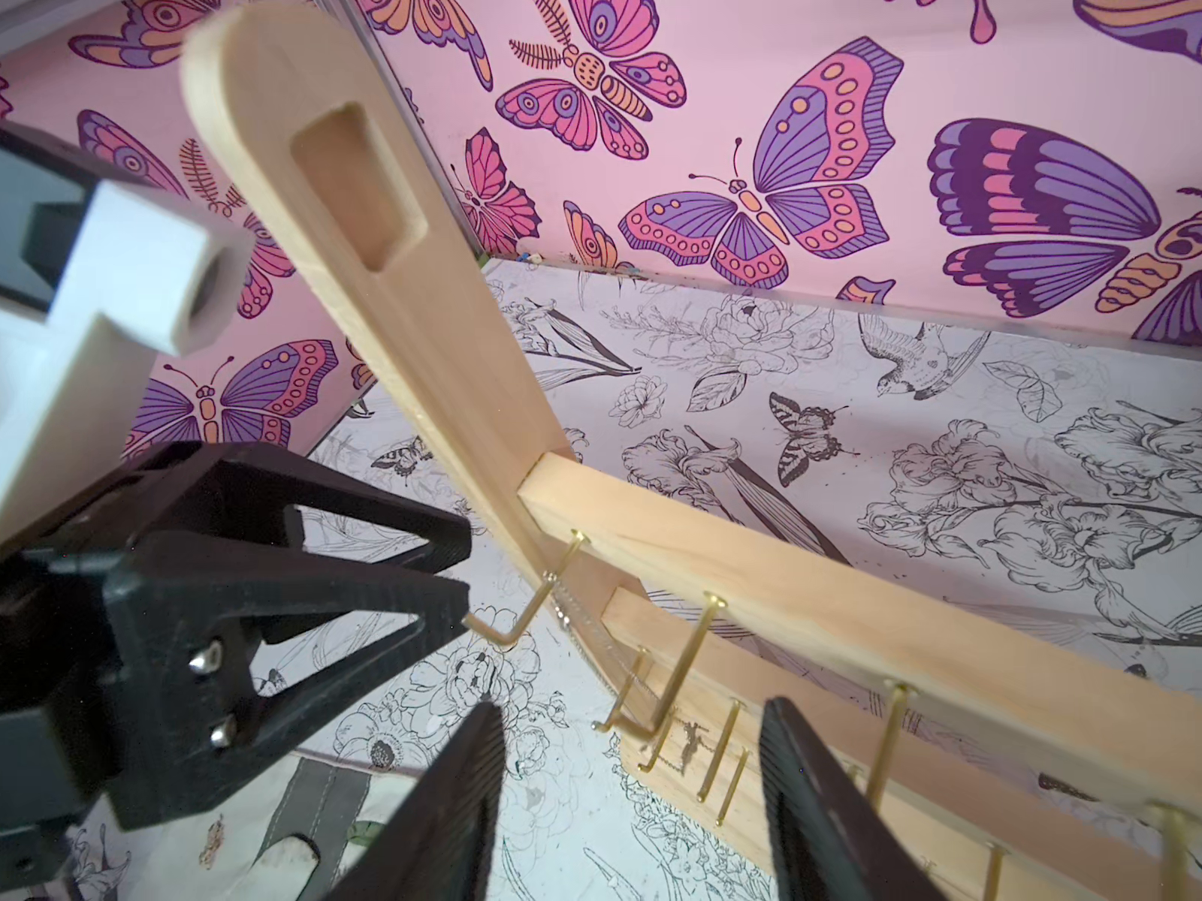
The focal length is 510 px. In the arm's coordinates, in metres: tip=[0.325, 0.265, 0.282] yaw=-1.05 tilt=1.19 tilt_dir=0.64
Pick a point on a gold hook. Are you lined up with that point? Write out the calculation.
Gold hook: pixel (549, 577)
Where the gripper would land, going straight down: (753, 846)
Error right in the image ≈ -0.041 m
Error up in the image ≈ 0.053 m
Image right, in the arm's axes = (cos(yaw), sin(yaw)) = (cos(-1.05), sin(-1.05)) = (0.498, -0.867)
Image up, in the arm's axes = (-sin(yaw), cos(yaw)) = (0.867, 0.498)
Move = error right × image right + error up × image up = -0.041 × (0.498, -0.867) + 0.053 × (0.867, 0.498) = (0.026, 0.062) m
Goal = tip + move = (0.325, 0.265) + (0.026, 0.062) = (0.351, 0.327) m
Distance to move = √(0.026² + 0.062²) = 0.067 m
Lined up (within 0.02 m)? 0.067 ≥ 0.02, so no
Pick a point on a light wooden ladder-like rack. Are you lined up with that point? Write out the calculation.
Light wooden ladder-like rack: pixel (329, 142)
Where the gripper would land, going straight down: (753, 846)
Error right in the image ≈ -0.040 m
Error up in the image ≈ 0.079 m
Image right, in the arm's axes = (cos(yaw), sin(yaw)) = (cos(-1.05), sin(-1.05)) = (0.498, -0.867)
Image up, in the arm's axes = (-sin(yaw), cos(yaw)) = (0.867, 0.498)
Move = error right × image right + error up × image up = -0.040 × (0.498, -0.867) + 0.079 × (0.867, 0.498) = (0.049, 0.074) m
Goal = tip + move = (0.325, 0.265) + (0.049, 0.074) = (0.374, 0.339) m
Distance to move = √(0.049² + 0.074²) = 0.089 m
Lined up (within 0.02 m)? 0.089 ≥ 0.02, so no
